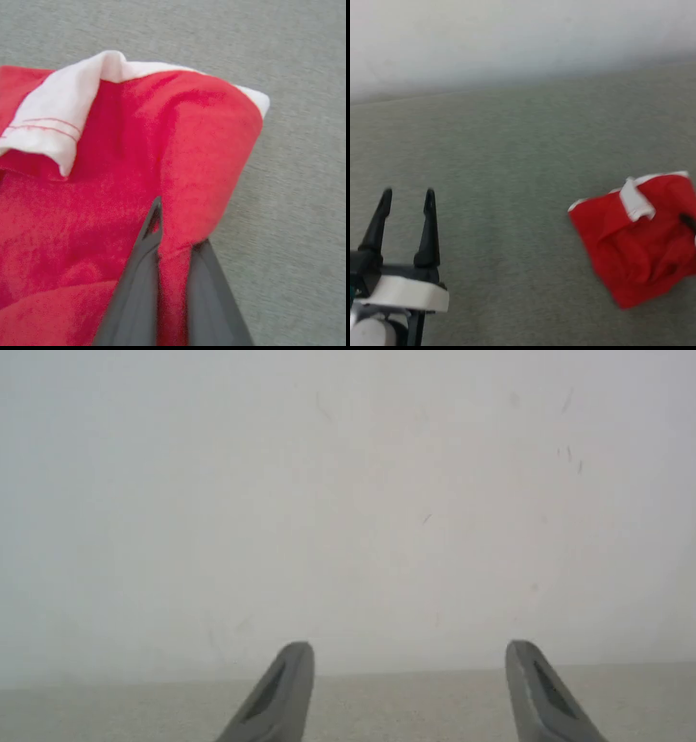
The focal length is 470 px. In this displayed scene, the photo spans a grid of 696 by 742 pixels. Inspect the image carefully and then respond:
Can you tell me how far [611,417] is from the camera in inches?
19.99

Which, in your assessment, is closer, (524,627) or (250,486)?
(250,486)

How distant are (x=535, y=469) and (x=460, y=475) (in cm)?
8.9

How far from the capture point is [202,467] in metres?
0.487

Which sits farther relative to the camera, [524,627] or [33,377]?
[524,627]

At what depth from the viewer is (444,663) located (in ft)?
1.929

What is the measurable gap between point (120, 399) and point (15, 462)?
0.110 metres

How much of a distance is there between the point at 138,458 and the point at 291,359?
0.551 ft

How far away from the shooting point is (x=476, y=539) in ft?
1.766

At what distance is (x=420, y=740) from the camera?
0.332 meters

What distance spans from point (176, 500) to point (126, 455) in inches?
2.22

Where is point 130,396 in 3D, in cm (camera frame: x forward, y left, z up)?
(46.3, 18.9, 13.1)

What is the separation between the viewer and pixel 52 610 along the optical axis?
51.6 cm

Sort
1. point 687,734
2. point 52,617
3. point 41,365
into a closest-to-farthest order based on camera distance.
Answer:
point 687,734
point 41,365
point 52,617

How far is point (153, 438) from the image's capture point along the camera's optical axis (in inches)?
18.70

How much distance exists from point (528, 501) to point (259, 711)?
1.654ft

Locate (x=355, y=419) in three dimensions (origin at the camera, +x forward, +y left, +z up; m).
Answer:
(0.485, -0.009, 0.124)

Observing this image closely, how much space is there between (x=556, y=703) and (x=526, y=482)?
0.483 metres

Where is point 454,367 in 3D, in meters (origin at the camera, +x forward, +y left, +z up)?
(0.477, -0.107, 0.178)

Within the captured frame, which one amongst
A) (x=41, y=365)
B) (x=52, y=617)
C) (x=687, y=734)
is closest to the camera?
(x=687, y=734)

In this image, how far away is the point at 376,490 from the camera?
509mm

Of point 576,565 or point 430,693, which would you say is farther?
point 576,565

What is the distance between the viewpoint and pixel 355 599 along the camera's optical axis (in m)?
0.546
